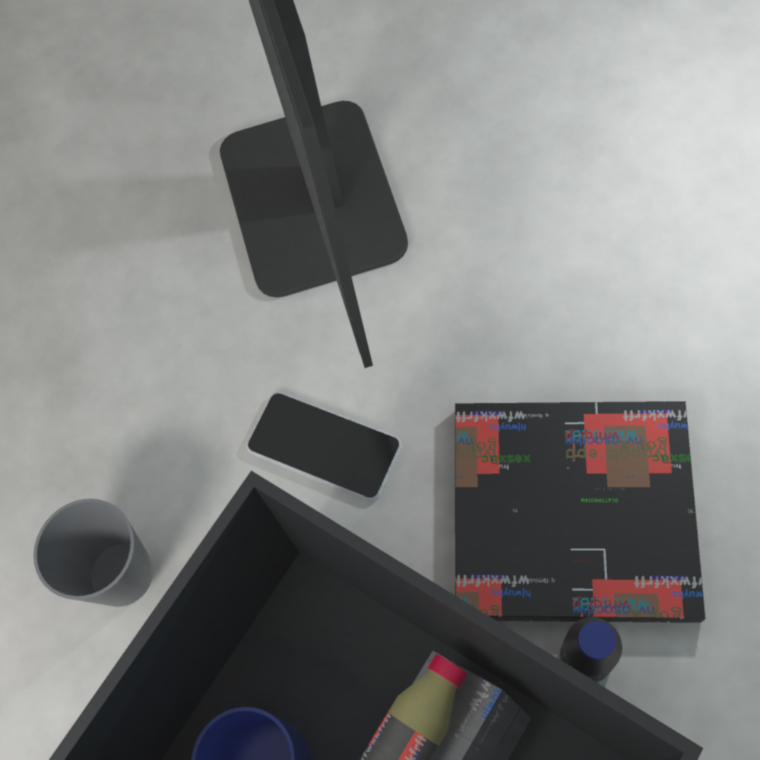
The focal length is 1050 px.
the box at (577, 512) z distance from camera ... 98.2cm
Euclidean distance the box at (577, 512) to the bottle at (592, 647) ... 15.7cm
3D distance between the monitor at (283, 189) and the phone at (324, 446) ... 30.5cm
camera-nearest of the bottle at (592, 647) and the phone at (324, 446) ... The bottle
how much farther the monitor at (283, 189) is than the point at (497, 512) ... 17.5cm
